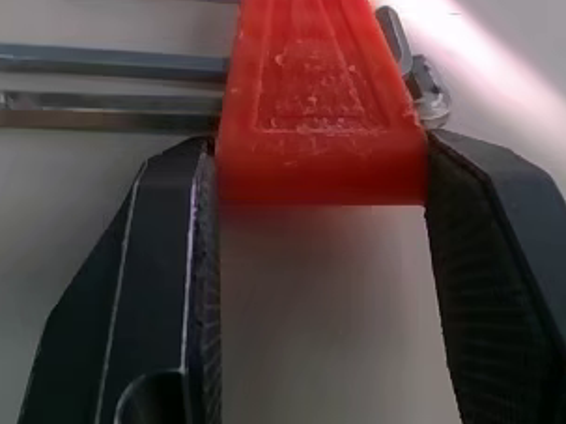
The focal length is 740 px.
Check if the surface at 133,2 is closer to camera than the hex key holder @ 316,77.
no

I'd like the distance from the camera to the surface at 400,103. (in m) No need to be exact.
0.10 meters

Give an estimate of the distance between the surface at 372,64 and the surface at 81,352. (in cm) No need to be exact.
6 centimeters

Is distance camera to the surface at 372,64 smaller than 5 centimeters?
no

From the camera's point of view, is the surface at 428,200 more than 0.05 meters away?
yes

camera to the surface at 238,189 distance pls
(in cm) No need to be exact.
9 centimeters

